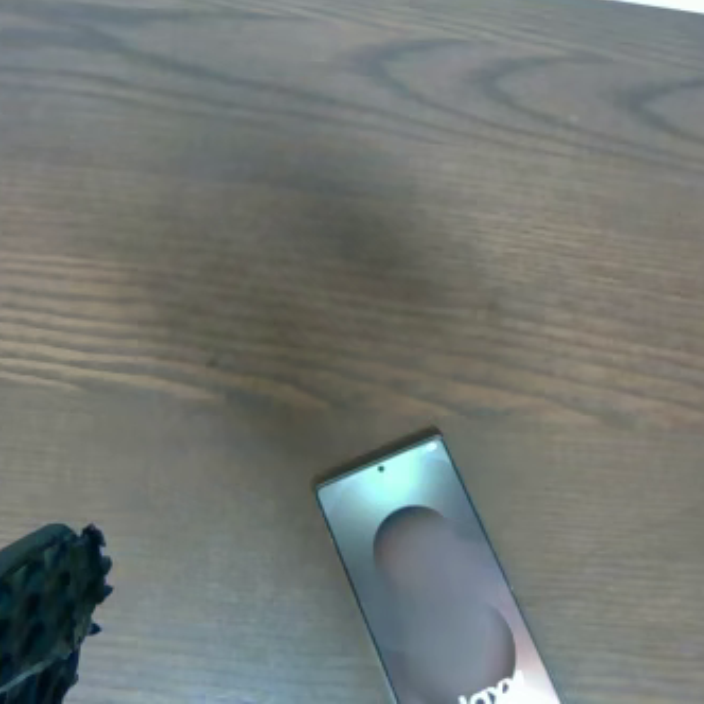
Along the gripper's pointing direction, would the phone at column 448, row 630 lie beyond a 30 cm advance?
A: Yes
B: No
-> B
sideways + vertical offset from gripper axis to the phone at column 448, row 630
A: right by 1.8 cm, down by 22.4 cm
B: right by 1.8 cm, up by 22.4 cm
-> A
